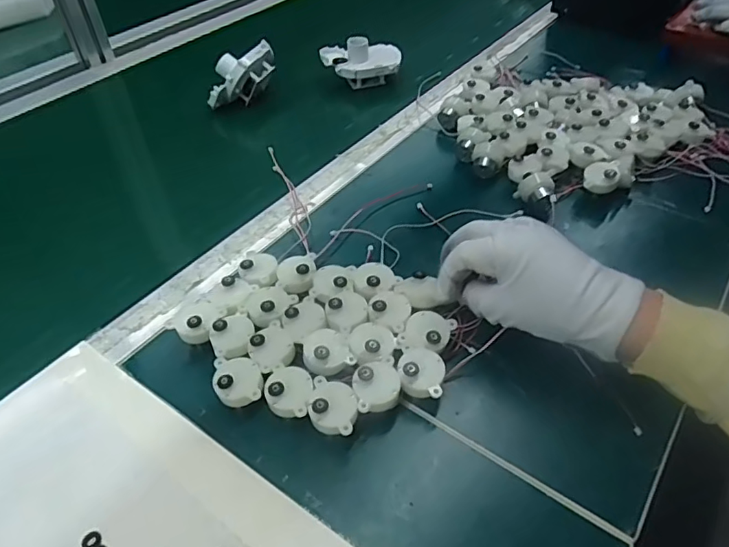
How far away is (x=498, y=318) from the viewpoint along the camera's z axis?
376mm

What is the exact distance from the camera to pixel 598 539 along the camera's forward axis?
12.01 inches

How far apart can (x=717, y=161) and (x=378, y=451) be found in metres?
0.46

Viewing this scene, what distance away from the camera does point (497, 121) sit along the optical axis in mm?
580

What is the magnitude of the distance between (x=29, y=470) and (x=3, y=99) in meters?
0.61

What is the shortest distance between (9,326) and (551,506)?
0.79 metres

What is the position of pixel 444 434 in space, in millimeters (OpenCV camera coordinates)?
(53, 107, 353)

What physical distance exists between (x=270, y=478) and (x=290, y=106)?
51.4 centimetres

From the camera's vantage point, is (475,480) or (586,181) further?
(586,181)

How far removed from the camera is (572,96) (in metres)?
0.61

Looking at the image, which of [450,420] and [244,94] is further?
[244,94]

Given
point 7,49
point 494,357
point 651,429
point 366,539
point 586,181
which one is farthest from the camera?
point 7,49

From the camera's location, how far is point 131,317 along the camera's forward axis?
17.01 inches

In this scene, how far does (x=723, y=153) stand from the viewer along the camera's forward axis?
0.54 metres

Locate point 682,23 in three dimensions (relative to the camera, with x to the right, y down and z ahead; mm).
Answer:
(411, -322, 686)

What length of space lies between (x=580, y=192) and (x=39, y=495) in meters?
0.50

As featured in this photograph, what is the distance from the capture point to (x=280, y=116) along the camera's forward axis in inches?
27.96

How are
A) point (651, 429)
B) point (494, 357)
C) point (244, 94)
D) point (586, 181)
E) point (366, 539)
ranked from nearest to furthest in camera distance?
point (366, 539) → point (651, 429) → point (494, 357) → point (586, 181) → point (244, 94)

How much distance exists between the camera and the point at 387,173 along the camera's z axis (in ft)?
1.87

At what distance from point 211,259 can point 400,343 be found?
201mm

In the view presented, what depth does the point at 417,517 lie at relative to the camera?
319 millimetres

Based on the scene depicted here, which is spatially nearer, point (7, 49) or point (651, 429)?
point (651, 429)

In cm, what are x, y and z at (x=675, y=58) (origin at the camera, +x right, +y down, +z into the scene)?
(41.4, -28.6, 70.7)
